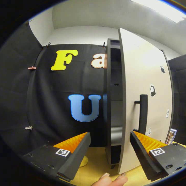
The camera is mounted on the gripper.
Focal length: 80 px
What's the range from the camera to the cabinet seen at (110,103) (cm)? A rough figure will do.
Around 32 cm
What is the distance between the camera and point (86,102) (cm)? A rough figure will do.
Around 81 cm
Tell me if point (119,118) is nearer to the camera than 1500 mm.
Yes
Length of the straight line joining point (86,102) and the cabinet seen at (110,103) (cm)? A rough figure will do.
Around 51 cm
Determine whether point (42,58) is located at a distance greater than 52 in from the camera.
No
